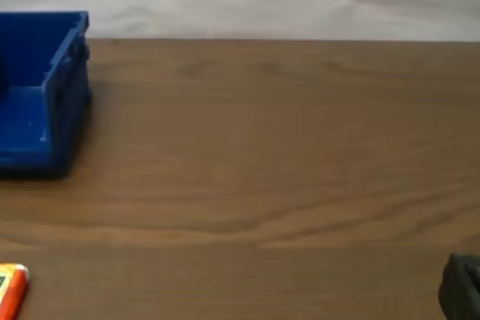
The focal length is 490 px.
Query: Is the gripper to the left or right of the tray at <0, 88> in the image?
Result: Right
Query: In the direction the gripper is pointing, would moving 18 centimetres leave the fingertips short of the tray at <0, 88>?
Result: Yep
